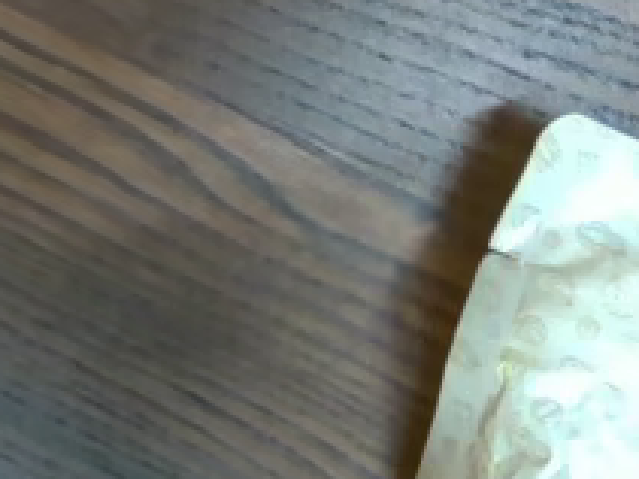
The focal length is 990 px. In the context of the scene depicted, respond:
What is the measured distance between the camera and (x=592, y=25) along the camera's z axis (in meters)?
0.203

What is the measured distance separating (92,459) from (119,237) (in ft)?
0.161

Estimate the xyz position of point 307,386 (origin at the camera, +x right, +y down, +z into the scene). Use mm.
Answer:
(-3, 31, 210)

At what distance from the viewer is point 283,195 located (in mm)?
202

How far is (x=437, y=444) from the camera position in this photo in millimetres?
194

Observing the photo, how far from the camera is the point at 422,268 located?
20.8cm

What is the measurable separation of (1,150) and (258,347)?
0.220 feet

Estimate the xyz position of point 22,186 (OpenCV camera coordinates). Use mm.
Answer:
(-61, -11, 196)

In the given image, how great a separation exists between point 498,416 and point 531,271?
0.027 m

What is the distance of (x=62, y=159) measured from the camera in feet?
0.641

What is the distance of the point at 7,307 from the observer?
0.655 feet

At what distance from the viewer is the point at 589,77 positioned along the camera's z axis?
0.672 ft

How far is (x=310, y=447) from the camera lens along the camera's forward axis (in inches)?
8.36

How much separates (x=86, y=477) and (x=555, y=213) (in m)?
0.111

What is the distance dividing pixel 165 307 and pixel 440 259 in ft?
0.189

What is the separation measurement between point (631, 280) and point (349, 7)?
2.88 inches

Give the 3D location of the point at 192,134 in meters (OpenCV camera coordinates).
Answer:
(-0.026, -0.021, 0.198)

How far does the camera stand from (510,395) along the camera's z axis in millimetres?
180
